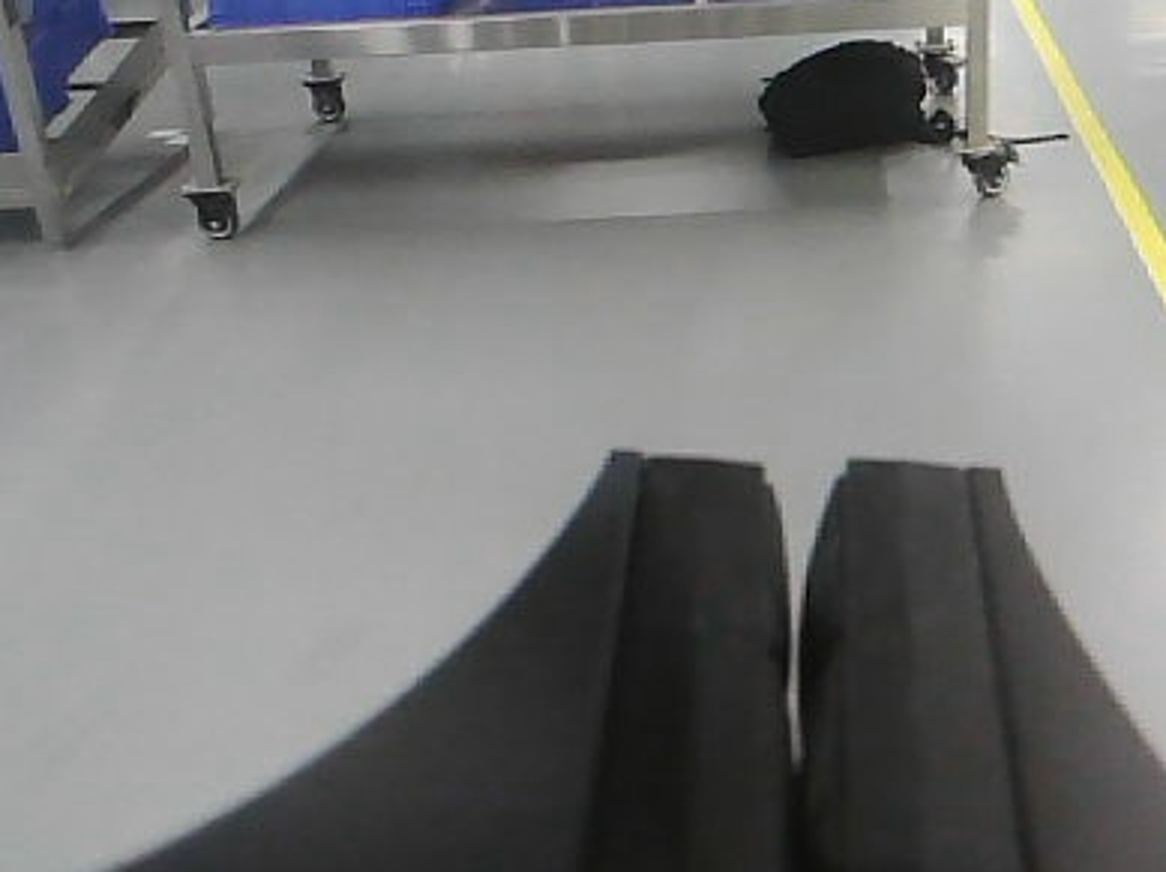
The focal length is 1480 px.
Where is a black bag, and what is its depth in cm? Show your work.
Pixel: (849, 94)
Opposite edges: (759, 108), (925, 86)
Size in pixels = √((925 - 759)² + (108 - 86)²) = 167 px
Real size ≈ 33.4 cm
Distance = focal length × real size / size in pixels = 1480 × 33.4 / 167 = 296.0 cm
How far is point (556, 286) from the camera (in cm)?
242.2
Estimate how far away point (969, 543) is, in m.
0.101
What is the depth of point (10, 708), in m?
1.536
